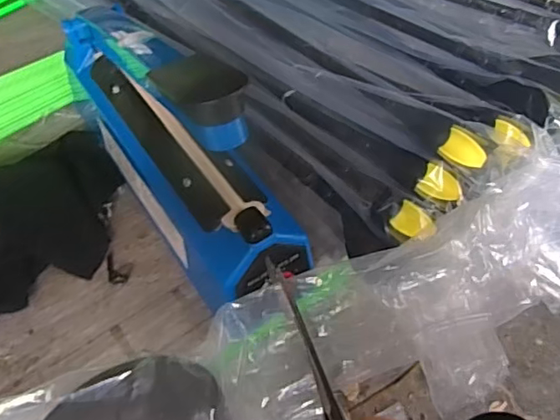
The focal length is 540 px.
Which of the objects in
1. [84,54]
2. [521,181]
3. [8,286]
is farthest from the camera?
[84,54]

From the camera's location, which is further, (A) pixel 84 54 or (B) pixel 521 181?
(A) pixel 84 54

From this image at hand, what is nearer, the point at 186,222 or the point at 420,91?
the point at 186,222

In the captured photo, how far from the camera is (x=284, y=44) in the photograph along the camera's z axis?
18.97 inches

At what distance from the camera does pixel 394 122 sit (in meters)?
0.419

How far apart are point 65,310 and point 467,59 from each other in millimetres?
363

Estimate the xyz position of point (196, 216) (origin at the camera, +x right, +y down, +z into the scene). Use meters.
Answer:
(-0.051, 0.002, 0.385)

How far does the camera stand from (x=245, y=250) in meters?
0.358

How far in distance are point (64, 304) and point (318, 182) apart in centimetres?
19.7

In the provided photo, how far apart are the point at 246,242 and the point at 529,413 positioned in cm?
97.4

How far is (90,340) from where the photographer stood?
1.372 feet

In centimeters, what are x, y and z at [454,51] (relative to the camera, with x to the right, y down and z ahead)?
(15.3, -13.9, 44.4)

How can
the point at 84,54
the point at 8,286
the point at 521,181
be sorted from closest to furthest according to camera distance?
1. the point at 521,181
2. the point at 8,286
3. the point at 84,54

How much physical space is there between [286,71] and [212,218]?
0.168 m

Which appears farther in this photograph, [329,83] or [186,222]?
[329,83]

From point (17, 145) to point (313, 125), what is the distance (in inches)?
10.51

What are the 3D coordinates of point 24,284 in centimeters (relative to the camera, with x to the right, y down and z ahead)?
(-17.1, 4.7, 43.7)

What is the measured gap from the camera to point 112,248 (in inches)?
17.96

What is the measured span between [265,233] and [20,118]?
0.989 feet

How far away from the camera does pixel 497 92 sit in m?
0.429

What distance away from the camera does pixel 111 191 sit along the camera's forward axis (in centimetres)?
48.8

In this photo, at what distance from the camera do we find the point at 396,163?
1.408 ft

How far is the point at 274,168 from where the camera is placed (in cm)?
46.2
